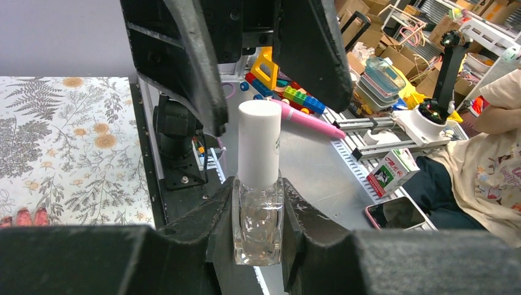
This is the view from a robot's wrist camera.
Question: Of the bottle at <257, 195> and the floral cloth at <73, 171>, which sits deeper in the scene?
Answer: the floral cloth

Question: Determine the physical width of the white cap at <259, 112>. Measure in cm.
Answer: 1.5 centimeters

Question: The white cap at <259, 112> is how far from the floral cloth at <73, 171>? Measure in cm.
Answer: 52.3 centimeters

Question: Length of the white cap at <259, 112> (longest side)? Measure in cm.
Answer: 3.4 centimeters

